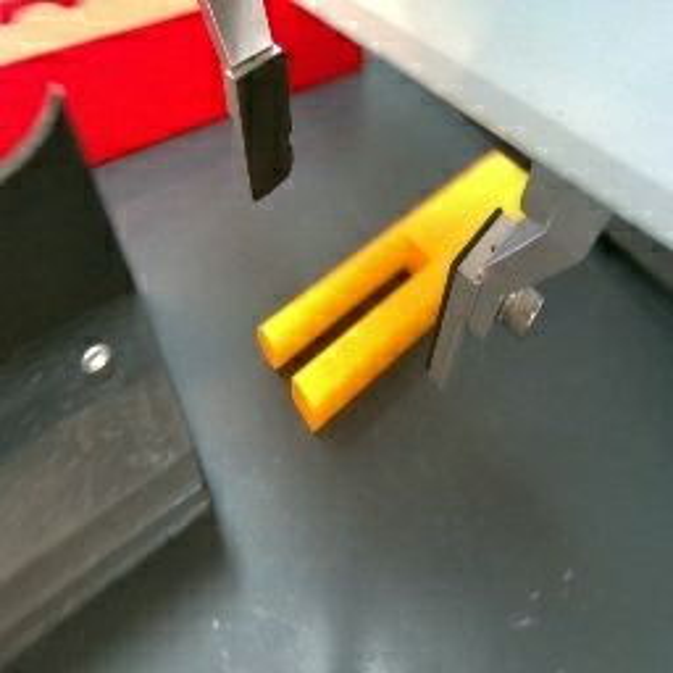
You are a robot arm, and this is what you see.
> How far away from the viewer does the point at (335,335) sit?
0.181m
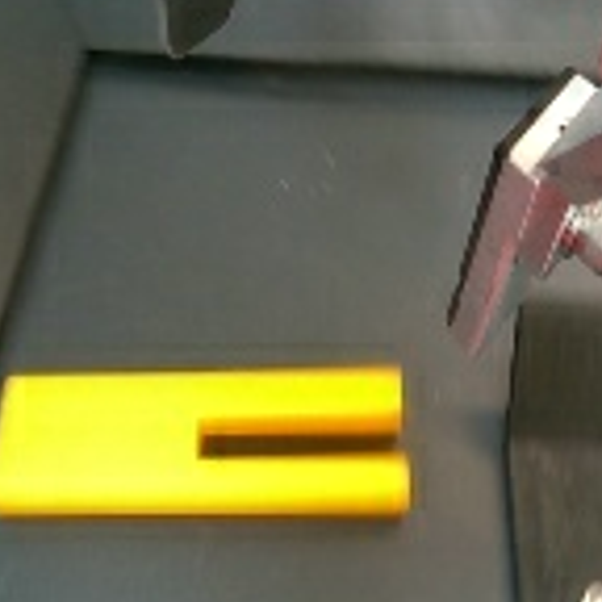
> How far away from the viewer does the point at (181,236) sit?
0.295m
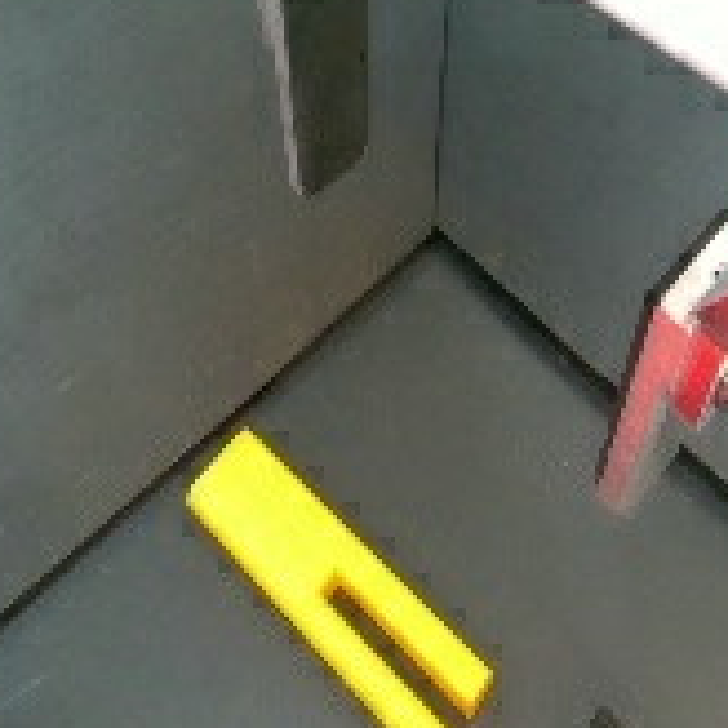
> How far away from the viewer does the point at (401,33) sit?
0.408m
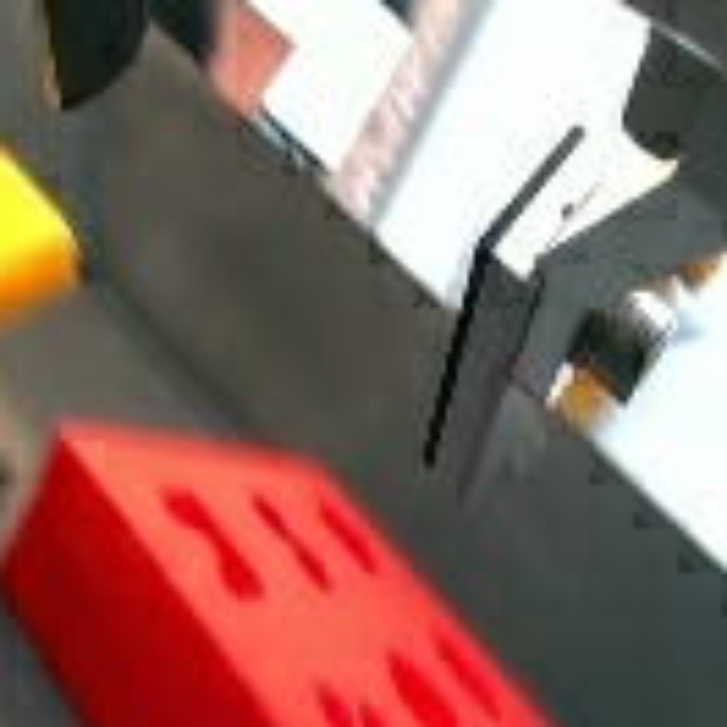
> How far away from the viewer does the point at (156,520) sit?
0.289m
